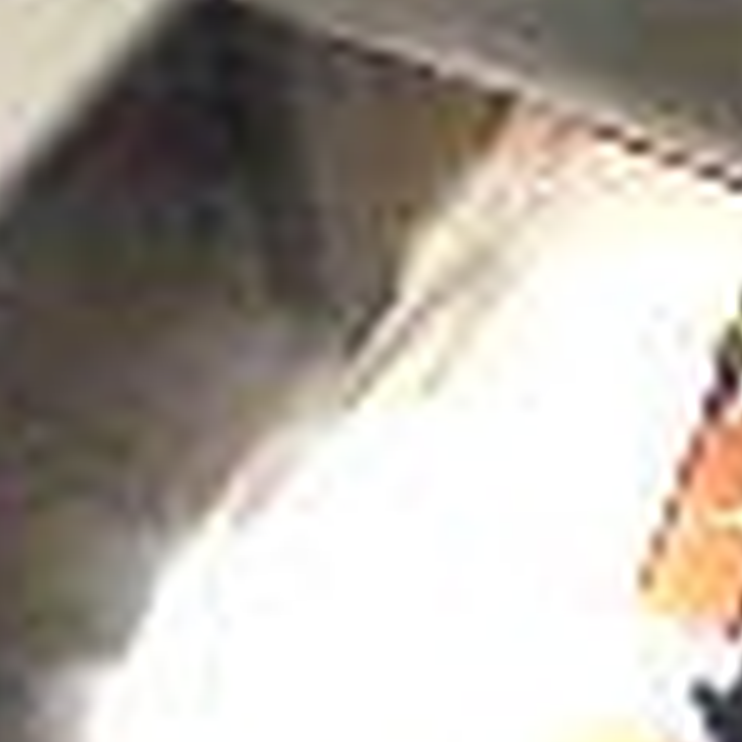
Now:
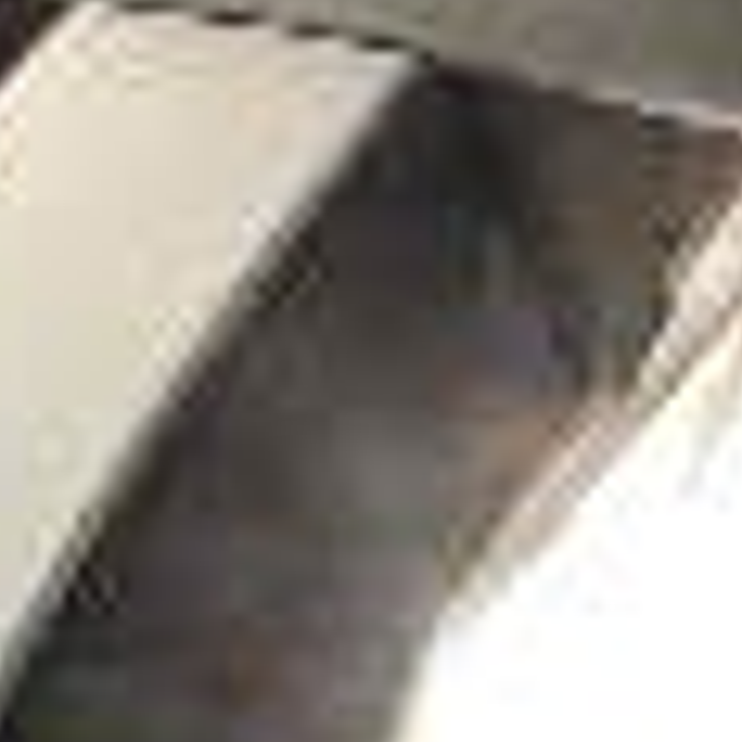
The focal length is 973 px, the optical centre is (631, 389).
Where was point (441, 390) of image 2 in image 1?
[163, 355]
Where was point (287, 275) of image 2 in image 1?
[10, 219]
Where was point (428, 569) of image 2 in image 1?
[145, 541]
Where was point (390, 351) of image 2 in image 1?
[112, 311]
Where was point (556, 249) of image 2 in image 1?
[292, 213]
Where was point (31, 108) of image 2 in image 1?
out of view
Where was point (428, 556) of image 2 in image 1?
[146, 527]
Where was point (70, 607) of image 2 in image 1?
out of view
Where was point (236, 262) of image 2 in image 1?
out of view
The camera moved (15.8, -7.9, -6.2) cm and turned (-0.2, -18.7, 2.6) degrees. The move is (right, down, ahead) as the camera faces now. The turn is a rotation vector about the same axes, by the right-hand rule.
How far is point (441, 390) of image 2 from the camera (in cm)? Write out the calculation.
Same point in image 1: (163, 355)
Lens distortion: too large to triangulate
Depth ~ 272.4 cm
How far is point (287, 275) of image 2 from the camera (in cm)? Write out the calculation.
Same point in image 1: (10, 219)
Lens distortion: too large to triangulate
Depth ~ 203.7 cm
